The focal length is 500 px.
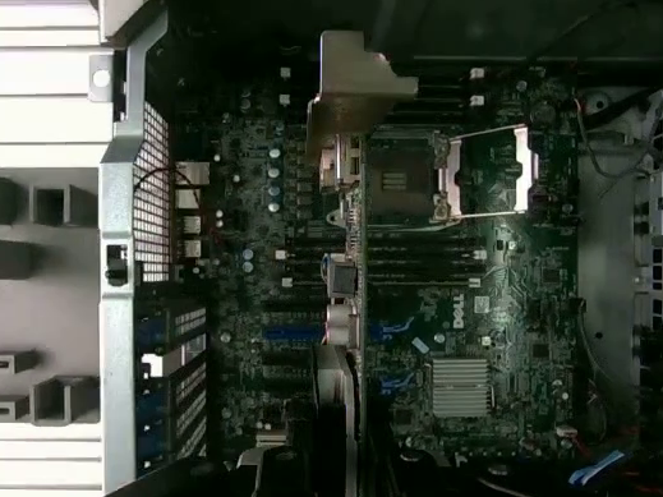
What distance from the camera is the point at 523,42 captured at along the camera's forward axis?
36.5cm

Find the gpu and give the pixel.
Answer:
[358,86]

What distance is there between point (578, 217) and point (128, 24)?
33.5 centimetres

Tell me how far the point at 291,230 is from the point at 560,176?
0.692 ft

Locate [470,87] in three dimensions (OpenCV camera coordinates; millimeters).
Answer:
(104, -121, 387)

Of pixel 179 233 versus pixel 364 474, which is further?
pixel 179 233

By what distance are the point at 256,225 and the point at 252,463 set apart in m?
0.292

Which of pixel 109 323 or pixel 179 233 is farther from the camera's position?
pixel 179 233

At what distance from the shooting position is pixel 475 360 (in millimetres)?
382

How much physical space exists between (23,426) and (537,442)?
412mm

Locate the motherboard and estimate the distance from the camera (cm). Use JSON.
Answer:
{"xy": [478, 305], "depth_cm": 38.9}

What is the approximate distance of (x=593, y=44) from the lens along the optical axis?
14.41 inches

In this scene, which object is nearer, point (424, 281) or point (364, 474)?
point (364, 474)

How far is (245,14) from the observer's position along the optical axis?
12.73 inches

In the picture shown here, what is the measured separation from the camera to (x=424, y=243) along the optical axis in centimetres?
38.9

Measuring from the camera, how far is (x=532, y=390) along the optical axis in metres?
0.387

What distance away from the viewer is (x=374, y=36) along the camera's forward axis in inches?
14.08

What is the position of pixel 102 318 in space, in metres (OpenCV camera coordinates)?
(-0.109, 0.034, 0.234)

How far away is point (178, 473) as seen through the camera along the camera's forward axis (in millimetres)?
95
